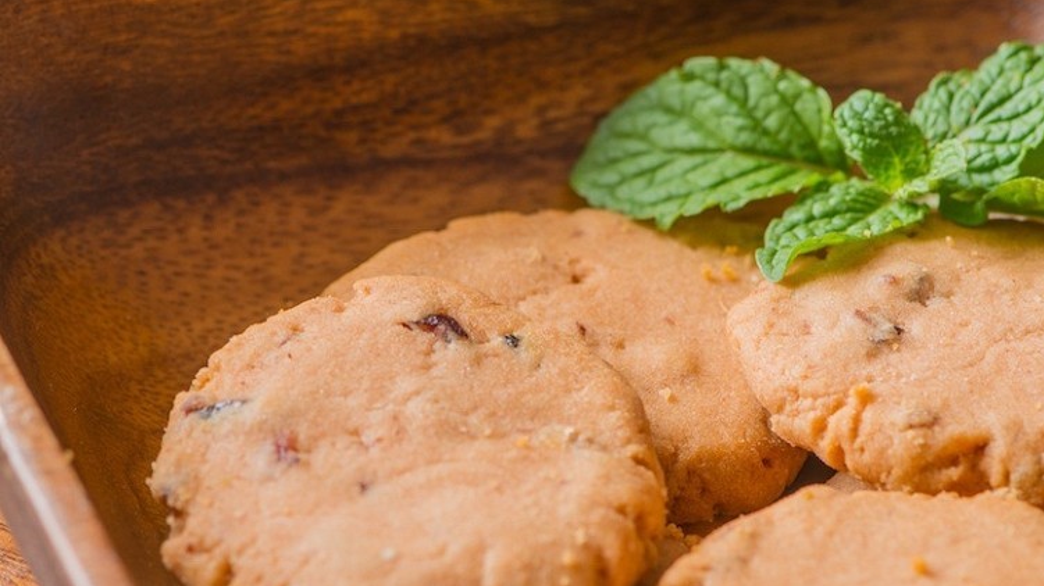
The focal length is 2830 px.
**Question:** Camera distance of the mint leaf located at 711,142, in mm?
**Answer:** 334 mm

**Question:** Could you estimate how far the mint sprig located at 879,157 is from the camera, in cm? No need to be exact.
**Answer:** 33 cm

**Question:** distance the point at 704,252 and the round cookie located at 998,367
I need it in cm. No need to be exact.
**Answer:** 4 cm

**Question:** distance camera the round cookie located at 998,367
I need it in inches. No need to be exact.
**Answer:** 12 in

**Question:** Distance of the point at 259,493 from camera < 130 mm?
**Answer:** No

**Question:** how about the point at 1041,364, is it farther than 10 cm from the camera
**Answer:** Yes

